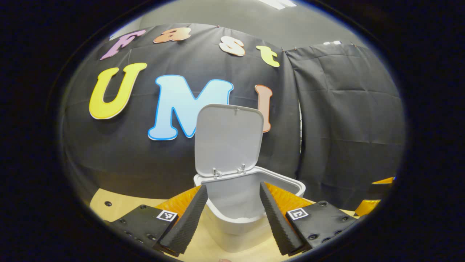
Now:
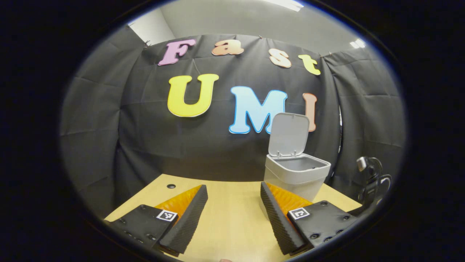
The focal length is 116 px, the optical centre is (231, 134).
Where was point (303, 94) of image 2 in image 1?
[256, 86]
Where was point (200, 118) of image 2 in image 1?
[119, 120]
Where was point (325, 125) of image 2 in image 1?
[282, 124]
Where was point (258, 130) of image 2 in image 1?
[189, 134]
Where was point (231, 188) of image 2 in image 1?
hidden
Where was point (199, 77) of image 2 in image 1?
[125, 67]
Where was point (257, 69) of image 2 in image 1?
[199, 55]
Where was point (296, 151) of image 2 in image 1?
[245, 165]
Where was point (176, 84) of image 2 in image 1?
[102, 79]
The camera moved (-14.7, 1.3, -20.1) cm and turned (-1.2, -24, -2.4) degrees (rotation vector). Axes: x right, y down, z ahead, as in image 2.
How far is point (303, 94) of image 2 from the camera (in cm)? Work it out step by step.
Same point in image 1: (256, 86)
Lens distortion: too large to triangulate
Depth ≈ 77.0 cm
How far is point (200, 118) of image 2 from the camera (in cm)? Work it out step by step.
Same point in image 1: (119, 120)
Lens distortion: too large to triangulate
Depth ≈ 73.7 cm
